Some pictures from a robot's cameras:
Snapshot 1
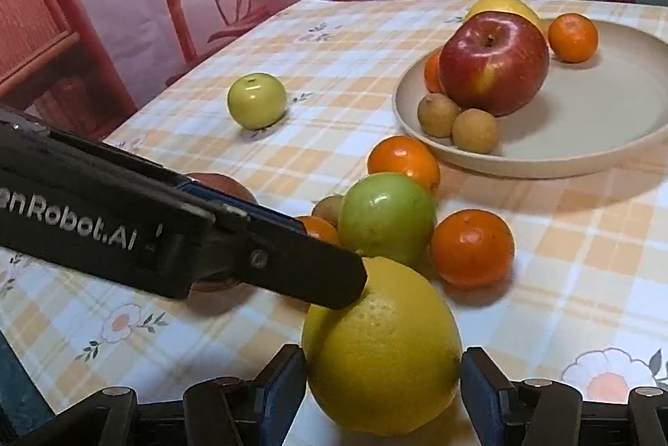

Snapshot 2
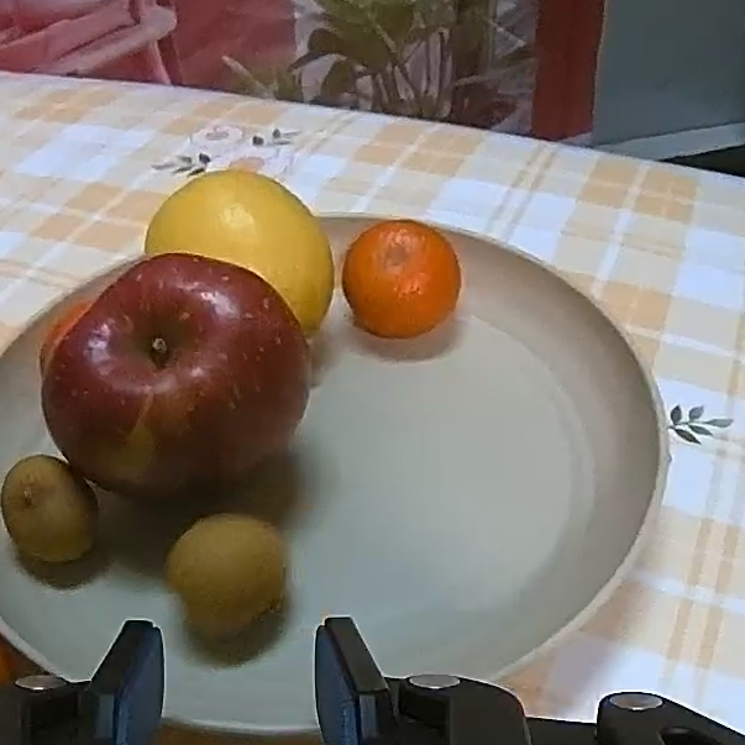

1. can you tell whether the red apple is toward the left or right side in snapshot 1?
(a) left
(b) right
b
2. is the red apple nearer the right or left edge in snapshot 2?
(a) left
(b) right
a
